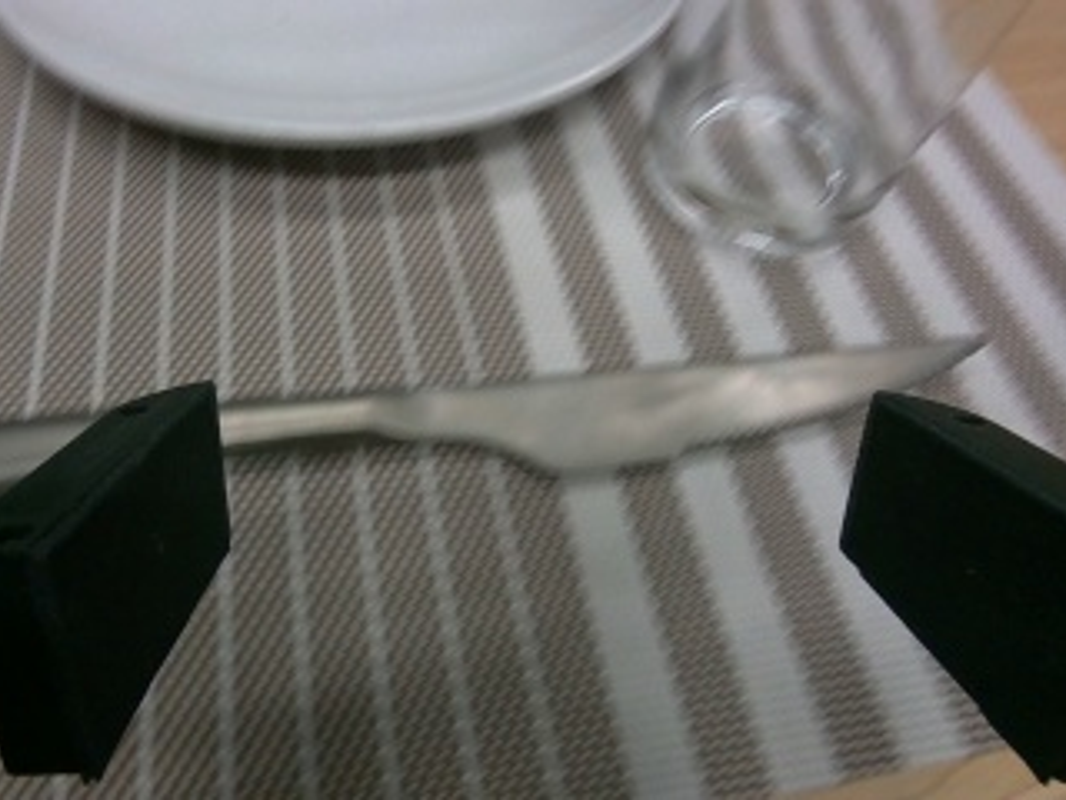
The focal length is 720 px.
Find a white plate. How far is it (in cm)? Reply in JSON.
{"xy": [254, 71], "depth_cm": 18.6}
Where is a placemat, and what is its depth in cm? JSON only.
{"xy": [488, 628], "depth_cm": 12.5}
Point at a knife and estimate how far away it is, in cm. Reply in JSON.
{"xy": [581, 425], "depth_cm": 14.0}
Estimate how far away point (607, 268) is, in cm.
16.4
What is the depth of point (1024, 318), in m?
0.162
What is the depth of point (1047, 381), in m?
0.154
